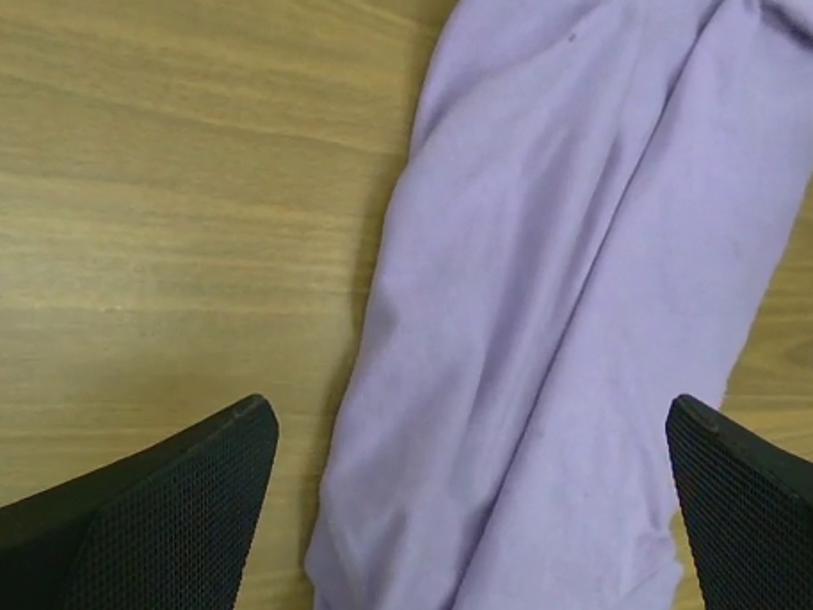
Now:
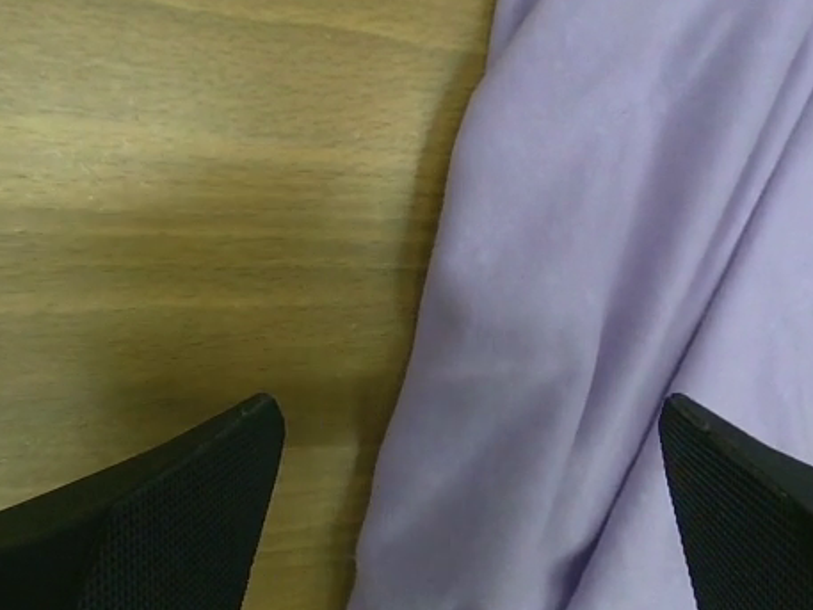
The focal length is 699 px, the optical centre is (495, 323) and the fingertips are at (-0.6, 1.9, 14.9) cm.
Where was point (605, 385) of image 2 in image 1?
[495, 371]
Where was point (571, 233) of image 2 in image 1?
[467, 266]
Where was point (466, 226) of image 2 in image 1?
[396, 261]
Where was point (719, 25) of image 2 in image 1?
[556, 137]
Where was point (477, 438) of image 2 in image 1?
[405, 402]
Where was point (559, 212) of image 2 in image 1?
[458, 252]
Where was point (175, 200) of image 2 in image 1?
[203, 243]
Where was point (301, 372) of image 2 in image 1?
[280, 360]
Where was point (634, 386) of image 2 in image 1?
[517, 373]
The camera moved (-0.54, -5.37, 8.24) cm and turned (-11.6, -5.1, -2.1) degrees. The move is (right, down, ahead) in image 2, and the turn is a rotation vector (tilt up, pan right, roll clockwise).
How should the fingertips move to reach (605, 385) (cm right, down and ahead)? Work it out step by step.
Same point in image 1: (495, 371)
Lens distortion: small
With the camera's turn undone = (495, 371) rotated by (11.6, 5.1, 2.1) degrees = (559, 230)
Disparity in y = 230 - 385 = -155 px
Pixels from centre = 230 - 323 = -93 px
Depth = (focal length * move down - pixels from centre * move ahead) / disparity = (699 * (-5.37) - (-93) * 8.24) / (-155) = (-3753.63 - (-766.32)) / (-155) = -2987.31 / (-155) = 19.3 cm
Right of the camera = (x - centre x) * depth / focal length = (605 - 495) * 19.3 / 699 = 3.0 cm
Down from the camera = (y - centre y) * depth / focal length = (385 - 323) * 19.3 / 699 = 1.7 cm
From the fingertips = (right, down, depth) - fingertips = (3.0, 1.7, 19.3) - (-0.6, 1.9, 14.9) = (3.6, -0.2, 4.4) cm
Between the fingers? no
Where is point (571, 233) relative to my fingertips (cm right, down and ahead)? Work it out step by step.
Same point in image 1: (467, 266)
Lens distortion: small
With the camera's turn undone = (467, 266) rotated by (11.6, 5.1, 2.1) degrees = (534, 119)
Disparity in y = 119 - 233 = -114 px
Pixels from centre = 119 - 323 = -204 px
Depth = (focal length * move down - pixels from centre * move ahead) / disparity = (699 * (-5.37) - (-204) * 8.24) / (-114) = (-3753.63 - (-1680.96)) / (-114) = -2072.67 / (-114) = 18.2 cm
Right of the camera = (x - centre x) * depth / focal length = (571 - 495) * 18.2 / 699 = 2.0 cm
Down from the camera = (y - centre y) * depth / focal length = (233 - 323) * 18.2 / 699 = -2.3 cm
From the fingertips = (right, down, depth) - fingertips = (2.0, -2.3, 18.2) - (-0.6, 1.9, 14.9) = (2.6, -4.2, 3.3) cm
Between the fingers? no
